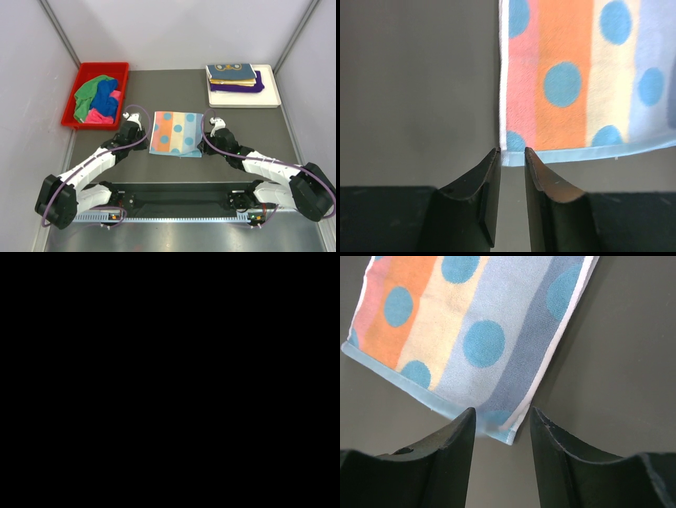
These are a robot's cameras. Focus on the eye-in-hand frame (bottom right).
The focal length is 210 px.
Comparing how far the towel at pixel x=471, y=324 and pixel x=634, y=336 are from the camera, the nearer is pixel x=634, y=336.
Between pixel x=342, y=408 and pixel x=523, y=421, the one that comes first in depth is pixel x=523, y=421.
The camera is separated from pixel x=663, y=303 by 0.157m.
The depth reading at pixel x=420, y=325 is 0.230m.
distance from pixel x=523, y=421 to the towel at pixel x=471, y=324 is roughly 0.109m
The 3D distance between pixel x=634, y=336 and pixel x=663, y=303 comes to 0.031m.
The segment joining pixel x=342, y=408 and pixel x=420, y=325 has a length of 0.174m.
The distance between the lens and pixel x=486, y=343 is 0.203m.
